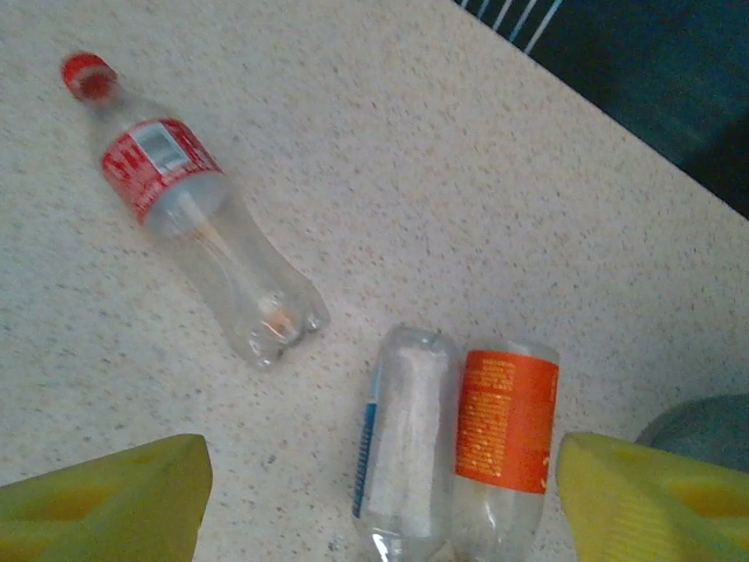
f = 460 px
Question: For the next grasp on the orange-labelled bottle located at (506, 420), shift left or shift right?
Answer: Right

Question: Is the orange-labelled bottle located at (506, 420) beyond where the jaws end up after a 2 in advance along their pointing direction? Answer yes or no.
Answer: Yes

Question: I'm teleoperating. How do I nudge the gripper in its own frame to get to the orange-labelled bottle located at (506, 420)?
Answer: Right by 2.8 in, then down by 4.4 in, then forward by 5.2 in

